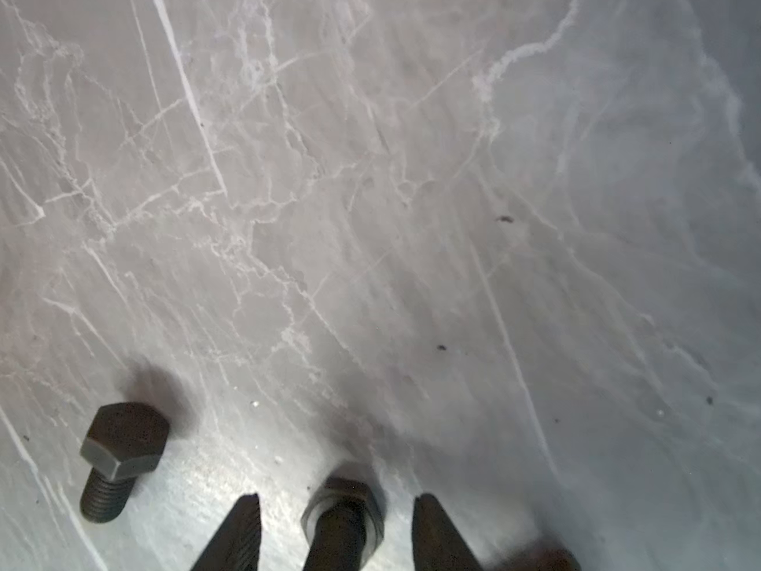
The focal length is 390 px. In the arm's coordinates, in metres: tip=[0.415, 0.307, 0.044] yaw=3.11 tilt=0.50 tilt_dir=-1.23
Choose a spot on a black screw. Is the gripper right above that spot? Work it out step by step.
Black screw: at (337, 548)
Spot straight below the gripper: (348, 468)
Gap right in the image: about 0.001 m
Gap up in the image: about -0.009 m
Image right, in the arm's axes = (cos(yaw), sin(yaw)) = (cos(3.11), sin(3.11)) = (-1.000, 0.032)
Image up, in the arm's axes = (-sin(yaw), cos(yaw)) = (-0.032, -1.000)
Move = gap right * image right + gap up * image up = 0.001 * (-1.000, 0.032) + (-0.009) * (-0.032, -1.000) = (-0.001, 0.009) m
Target = tip + move = (0.415, 0.307) + (-0.001, 0.009) = (0.414, 0.316) m
Distance to move = sqrt((-0.001)^2 + 0.009^2) = 0.009 m
Lined up (within 0.02 m)? 0.009 < 0.02, so yes
